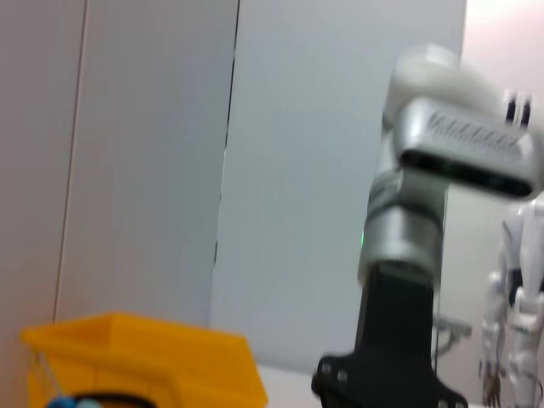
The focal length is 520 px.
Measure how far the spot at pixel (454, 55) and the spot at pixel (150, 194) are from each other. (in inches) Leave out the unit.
20.8
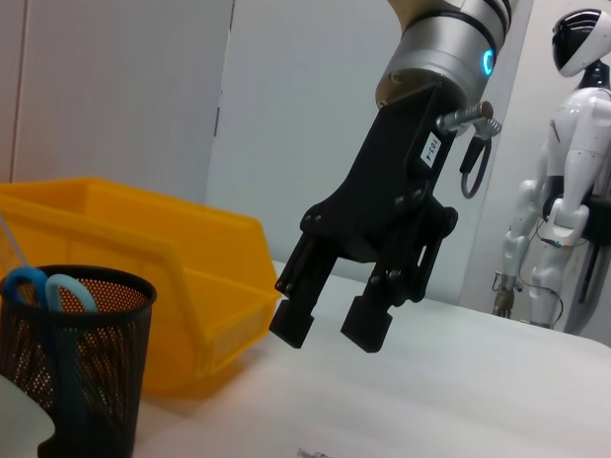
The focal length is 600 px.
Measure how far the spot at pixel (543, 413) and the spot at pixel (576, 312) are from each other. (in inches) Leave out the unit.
63.3
